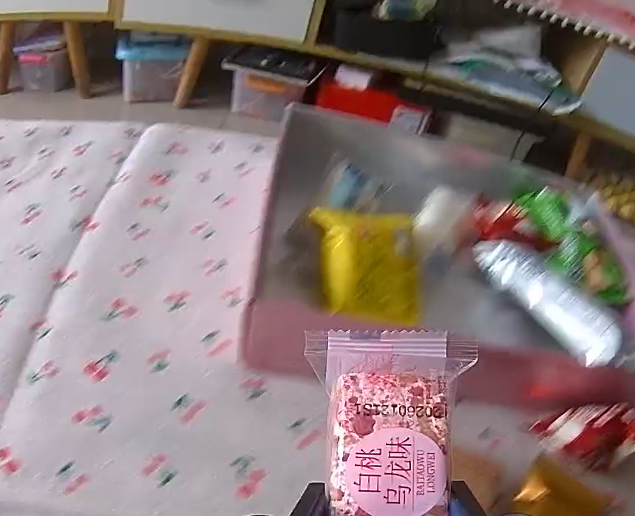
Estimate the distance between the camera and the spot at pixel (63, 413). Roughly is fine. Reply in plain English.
221 mm from the camera.

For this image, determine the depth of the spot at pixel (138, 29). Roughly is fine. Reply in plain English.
It's 1026 mm away.

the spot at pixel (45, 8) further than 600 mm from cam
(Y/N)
Y.

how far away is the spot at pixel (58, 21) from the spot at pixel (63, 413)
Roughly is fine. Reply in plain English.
Roughly 1085 mm.

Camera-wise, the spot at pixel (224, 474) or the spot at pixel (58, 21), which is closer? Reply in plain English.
The spot at pixel (224, 474), by the look of it.

